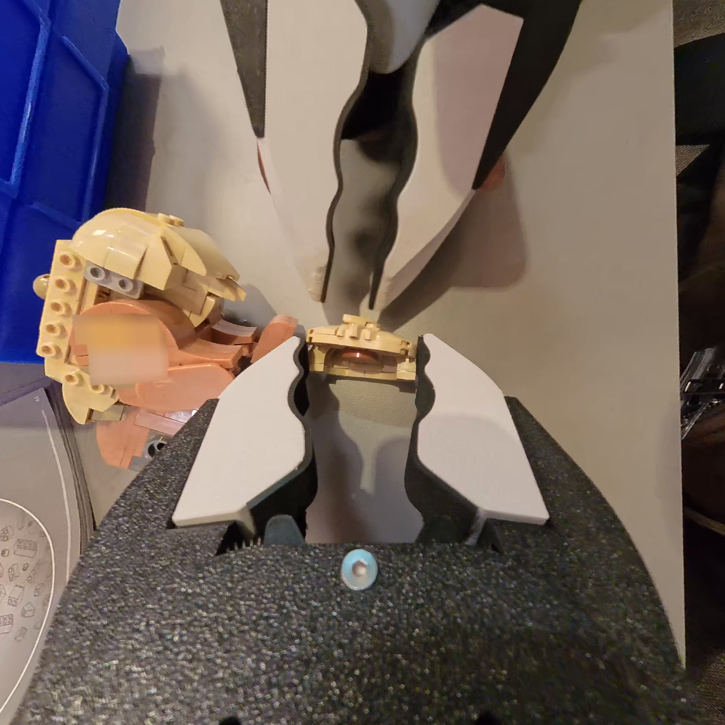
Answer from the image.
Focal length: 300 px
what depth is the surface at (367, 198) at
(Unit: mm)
165
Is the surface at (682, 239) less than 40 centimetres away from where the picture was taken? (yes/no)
Yes
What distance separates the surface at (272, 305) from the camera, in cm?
16.2
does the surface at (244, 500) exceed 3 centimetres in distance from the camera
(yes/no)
Yes
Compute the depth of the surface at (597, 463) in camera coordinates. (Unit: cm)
14.3
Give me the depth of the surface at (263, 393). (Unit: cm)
9.4
